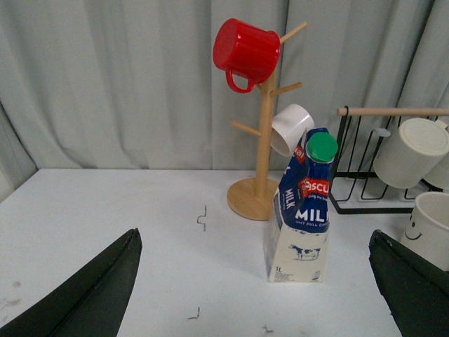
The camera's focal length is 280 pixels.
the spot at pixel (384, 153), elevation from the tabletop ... 115 mm
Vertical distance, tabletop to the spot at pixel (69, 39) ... 279 mm
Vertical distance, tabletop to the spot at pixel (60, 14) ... 313 mm
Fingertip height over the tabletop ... 253 mm
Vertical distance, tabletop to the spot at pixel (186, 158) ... 38 mm
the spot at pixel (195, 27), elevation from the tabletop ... 296 mm
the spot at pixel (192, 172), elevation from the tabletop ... 0 mm
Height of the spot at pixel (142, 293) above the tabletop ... 0 mm
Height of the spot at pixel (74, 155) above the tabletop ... 42 mm
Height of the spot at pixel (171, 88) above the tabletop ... 196 mm
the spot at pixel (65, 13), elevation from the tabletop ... 316 mm
